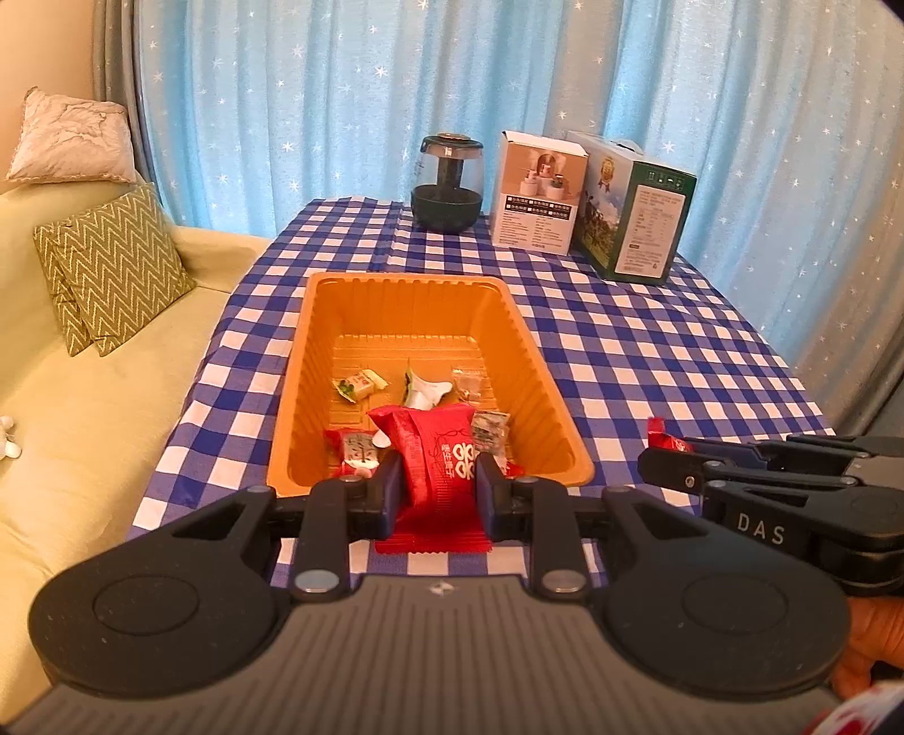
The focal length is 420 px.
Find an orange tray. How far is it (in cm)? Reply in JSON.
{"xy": [384, 323], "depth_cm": 46.1}
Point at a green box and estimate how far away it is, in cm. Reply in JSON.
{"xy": [635, 200], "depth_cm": 55.5}
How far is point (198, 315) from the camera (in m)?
1.017
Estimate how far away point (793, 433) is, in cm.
39.9
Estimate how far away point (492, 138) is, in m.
0.891
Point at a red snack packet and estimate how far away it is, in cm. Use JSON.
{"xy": [438, 519], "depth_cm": 14.1}
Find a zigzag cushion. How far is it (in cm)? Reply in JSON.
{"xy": [117, 259], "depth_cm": 85.4}
